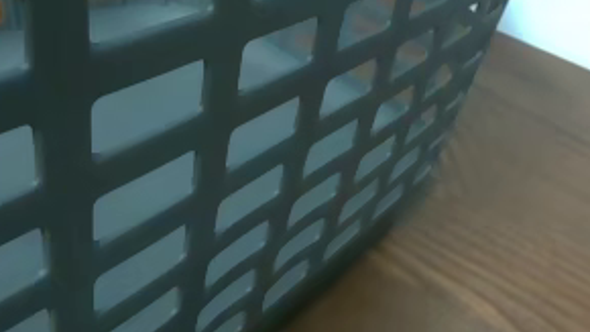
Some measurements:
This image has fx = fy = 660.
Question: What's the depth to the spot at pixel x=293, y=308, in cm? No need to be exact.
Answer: 30

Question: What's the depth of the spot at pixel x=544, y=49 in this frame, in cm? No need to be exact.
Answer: 58

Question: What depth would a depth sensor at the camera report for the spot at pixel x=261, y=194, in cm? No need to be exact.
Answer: 20

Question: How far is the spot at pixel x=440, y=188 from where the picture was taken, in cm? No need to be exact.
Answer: 40

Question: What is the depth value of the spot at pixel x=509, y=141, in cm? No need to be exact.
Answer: 45

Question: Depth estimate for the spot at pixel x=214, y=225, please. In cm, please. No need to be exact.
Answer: 17

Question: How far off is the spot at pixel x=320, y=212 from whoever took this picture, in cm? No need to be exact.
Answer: 23

